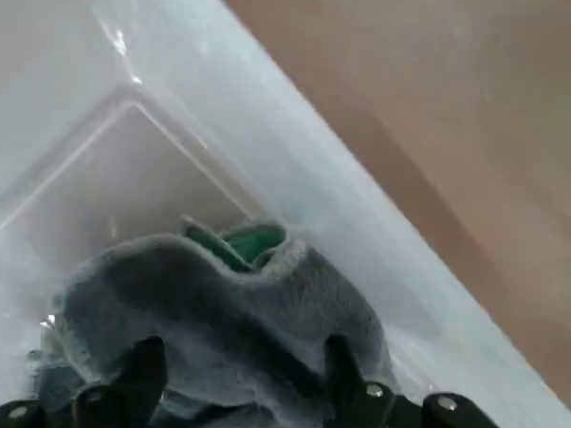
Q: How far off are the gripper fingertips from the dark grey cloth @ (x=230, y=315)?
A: I'd put it at 1in.
